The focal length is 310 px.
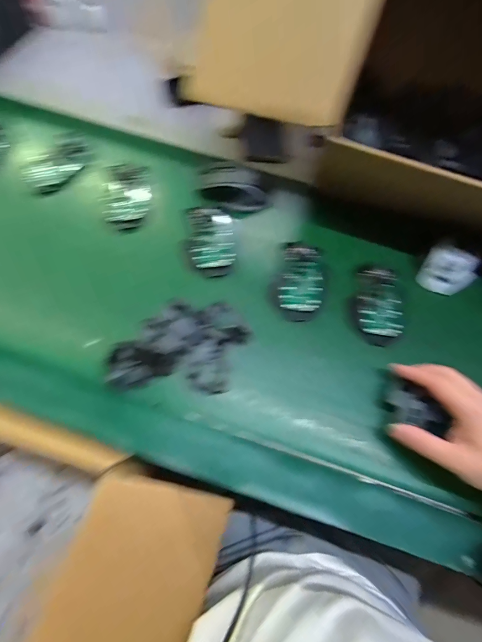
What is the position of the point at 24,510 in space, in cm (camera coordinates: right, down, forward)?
(-31.1, 27.2, 44.5)

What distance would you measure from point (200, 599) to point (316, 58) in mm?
618

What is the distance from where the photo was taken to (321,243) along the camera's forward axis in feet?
1.431

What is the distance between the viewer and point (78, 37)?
22.63 inches

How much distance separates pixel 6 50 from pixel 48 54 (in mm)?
69

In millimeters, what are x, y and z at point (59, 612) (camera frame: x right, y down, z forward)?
(-147, 236, 251)

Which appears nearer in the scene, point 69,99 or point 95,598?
point 95,598

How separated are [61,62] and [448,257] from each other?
759mm

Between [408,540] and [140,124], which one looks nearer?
[408,540]

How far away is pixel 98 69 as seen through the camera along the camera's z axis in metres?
0.594

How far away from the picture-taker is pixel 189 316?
378 millimetres

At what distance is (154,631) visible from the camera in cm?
31.7

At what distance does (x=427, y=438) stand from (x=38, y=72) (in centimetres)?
86.9

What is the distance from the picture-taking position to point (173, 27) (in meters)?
0.543

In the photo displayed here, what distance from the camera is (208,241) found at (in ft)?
1.418

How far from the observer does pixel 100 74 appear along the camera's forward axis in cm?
59.7

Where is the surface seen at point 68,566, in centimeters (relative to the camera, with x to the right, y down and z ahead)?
(-14.5, 20.7, 26.2)

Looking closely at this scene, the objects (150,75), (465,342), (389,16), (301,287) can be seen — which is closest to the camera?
(301,287)

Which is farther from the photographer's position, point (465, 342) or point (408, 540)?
point (465, 342)

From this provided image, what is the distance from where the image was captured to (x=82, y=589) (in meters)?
0.268

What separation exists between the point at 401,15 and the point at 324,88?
30.4 cm

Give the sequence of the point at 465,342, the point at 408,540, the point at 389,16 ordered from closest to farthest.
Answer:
the point at 408,540 < the point at 465,342 < the point at 389,16

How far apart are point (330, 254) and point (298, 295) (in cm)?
7.9
